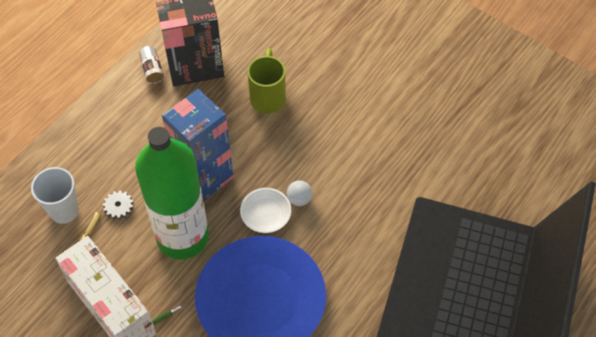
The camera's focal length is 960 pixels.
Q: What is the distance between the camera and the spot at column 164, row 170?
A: Approx. 1.35 meters.
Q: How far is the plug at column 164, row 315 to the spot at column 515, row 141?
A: Approx. 0.68 meters.
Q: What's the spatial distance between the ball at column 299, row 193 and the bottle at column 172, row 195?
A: Approx. 0.27 meters.
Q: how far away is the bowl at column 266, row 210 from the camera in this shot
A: Approx. 1.61 meters.
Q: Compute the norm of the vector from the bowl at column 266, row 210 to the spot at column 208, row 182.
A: Approx. 0.11 meters.
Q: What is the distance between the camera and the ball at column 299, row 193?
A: Approx. 1.59 meters.
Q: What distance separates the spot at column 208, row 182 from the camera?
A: Approx. 1.59 meters.
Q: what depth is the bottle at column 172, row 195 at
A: Approx. 1.38 meters.
